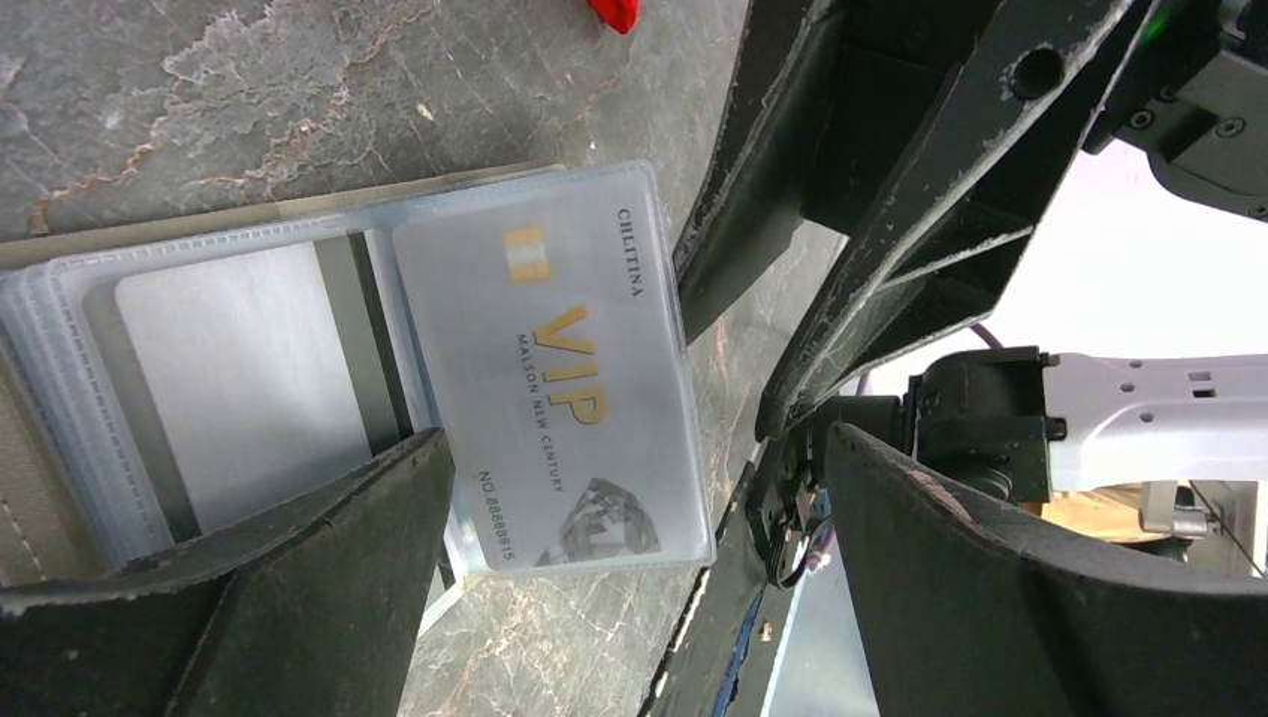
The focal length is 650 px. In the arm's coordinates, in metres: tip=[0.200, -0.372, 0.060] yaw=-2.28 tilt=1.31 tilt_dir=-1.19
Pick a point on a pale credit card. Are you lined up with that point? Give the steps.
Pale credit card: pixel (530, 254)
Where the gripper would land if lowered vertically: (635, 441)
Offset right in the image ≈ -0.034 m
Offset up in the image ≈ 0.035 m
Image right, in the arm's axes = (cos(yaw), sin(yaw)) = (cos(-2.28), sin(-2.28)) = (-0.651, -0.759)
Image up, in the arm's axes = (-sin(yaw), cos(yaw)) = (0.759, -0.651)
Move = offset right × image right + offset up × image up = -0.034 × (-0.651, -0.759) + 0.035 × (0.759, -0.651) = (0.049, 0.003) m
New position = tip + move = (0.200, -0.372) + (0.049, 0.003) = (0.249, -0.369) m
Length of the move = √(0.049² + 0.003²) = 0.049 m
Lined up (within 0.02 m)? 0.049 ≥ 0.02, so no
